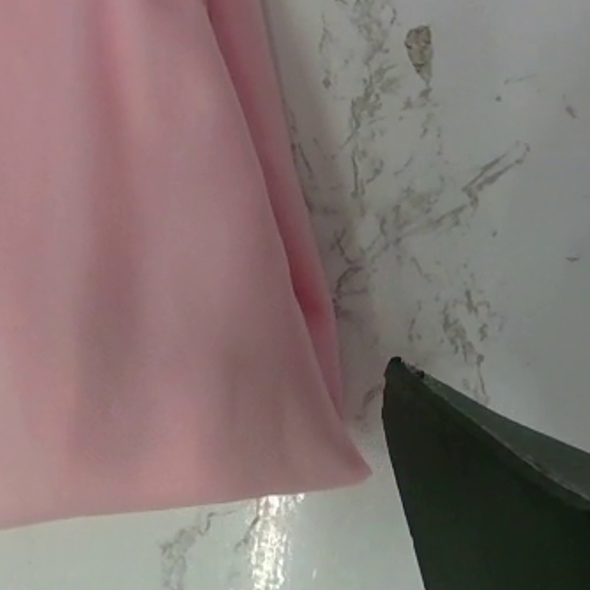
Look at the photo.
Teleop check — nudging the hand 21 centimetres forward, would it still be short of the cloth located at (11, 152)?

nope

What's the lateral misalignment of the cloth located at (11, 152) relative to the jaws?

left 52 millimetres

